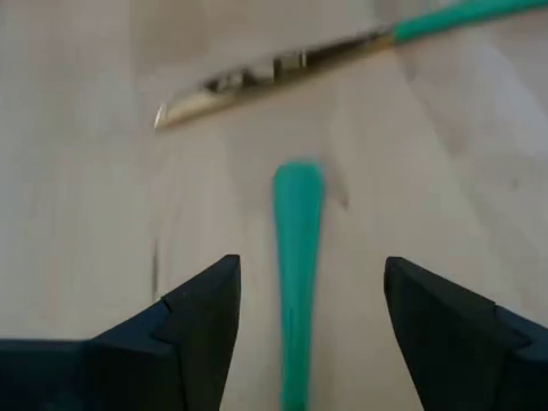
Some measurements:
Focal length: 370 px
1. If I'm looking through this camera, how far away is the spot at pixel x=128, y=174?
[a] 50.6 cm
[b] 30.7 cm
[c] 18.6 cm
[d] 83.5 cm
[c]
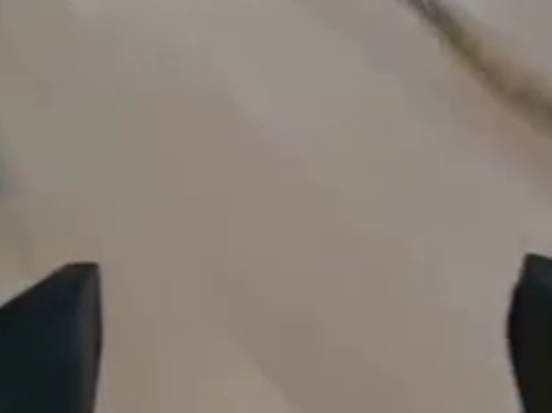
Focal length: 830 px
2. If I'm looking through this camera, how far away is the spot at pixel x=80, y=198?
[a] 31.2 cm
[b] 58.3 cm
[a]
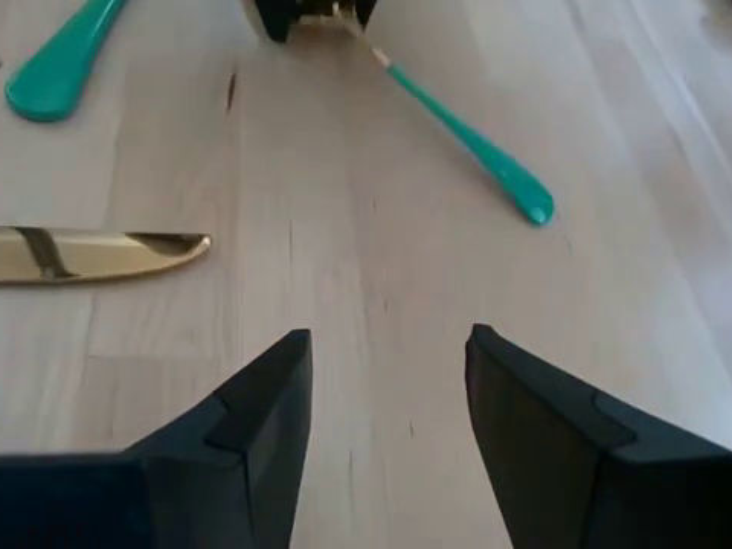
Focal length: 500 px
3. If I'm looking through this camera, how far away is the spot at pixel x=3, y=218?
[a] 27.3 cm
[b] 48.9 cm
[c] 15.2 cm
[c]
